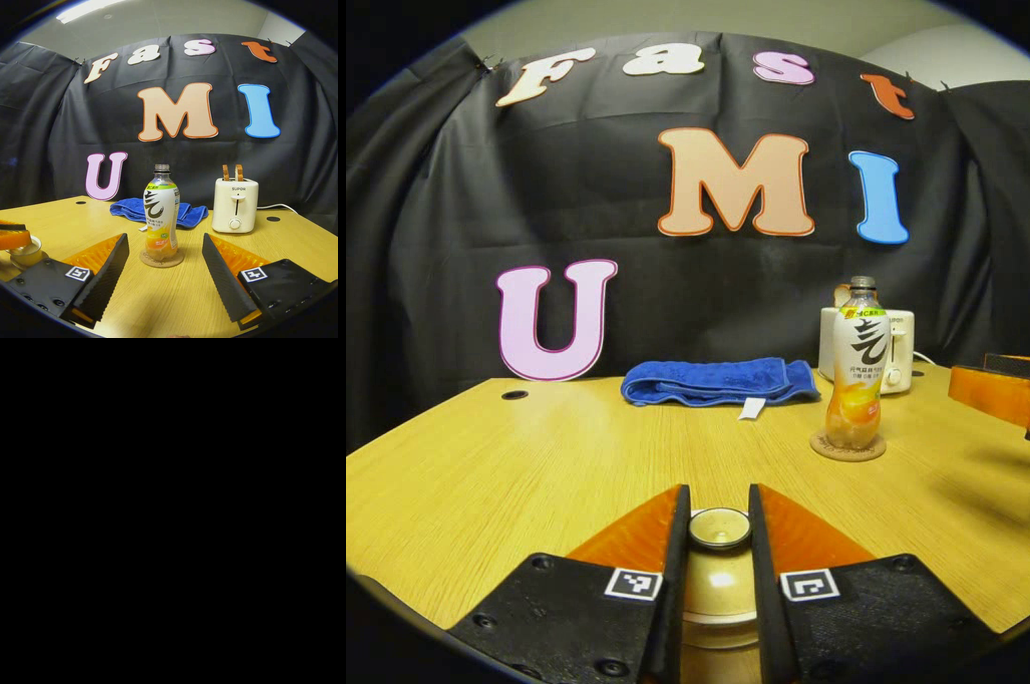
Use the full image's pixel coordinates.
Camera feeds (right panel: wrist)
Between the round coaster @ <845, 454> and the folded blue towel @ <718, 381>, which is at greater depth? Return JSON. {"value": "folded blue towel"}
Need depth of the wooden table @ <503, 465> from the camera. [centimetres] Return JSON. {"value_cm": 28.5}
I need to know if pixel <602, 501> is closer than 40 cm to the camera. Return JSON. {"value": true}
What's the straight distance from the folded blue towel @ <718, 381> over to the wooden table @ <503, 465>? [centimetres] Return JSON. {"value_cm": 37.7}
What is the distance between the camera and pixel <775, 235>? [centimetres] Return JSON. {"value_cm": 67.5}
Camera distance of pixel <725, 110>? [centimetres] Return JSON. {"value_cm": 60.4}
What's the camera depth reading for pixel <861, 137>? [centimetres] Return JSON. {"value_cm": 61.9}
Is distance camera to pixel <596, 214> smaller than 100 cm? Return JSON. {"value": true}
